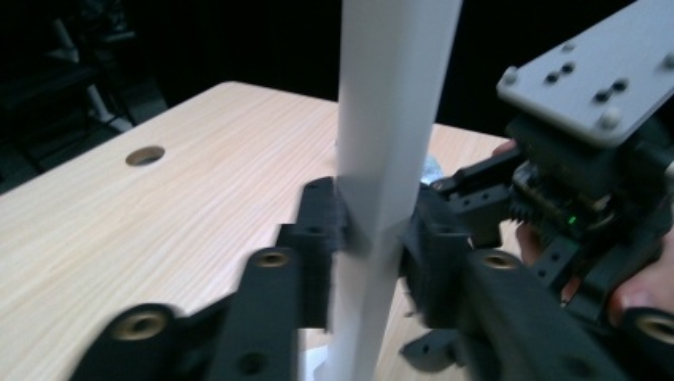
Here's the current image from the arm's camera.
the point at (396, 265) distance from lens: 0.092 m
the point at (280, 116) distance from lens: 0.537 m
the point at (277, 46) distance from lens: 1.157 m
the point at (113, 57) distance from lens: 2.093 m
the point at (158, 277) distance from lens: 0.304 m
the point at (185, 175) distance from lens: 0.422 m
